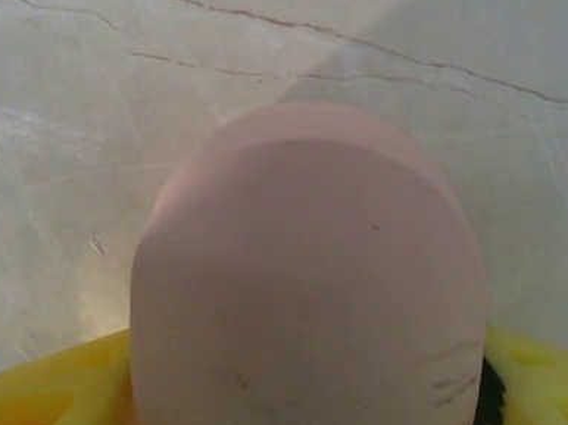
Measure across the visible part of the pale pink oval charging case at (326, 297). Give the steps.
Actual size ≈ 4.0 cm
Opposite edges: (130, 297), (486, 297)
Size in pixels = 486 - 130 = 356 px
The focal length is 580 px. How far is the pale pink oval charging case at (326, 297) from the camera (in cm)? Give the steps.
Depth = focal length * actual size / size in pixels = 580 * 4.0 / 356 = 6.5 cm
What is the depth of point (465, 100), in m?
0.08
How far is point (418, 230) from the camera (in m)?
0.06
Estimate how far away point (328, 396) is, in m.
0.06
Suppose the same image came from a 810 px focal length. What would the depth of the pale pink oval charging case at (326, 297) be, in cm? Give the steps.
Depth = focal length * actual size / size in pixels = 810 * 4.0 / 356 = 9.1 cm
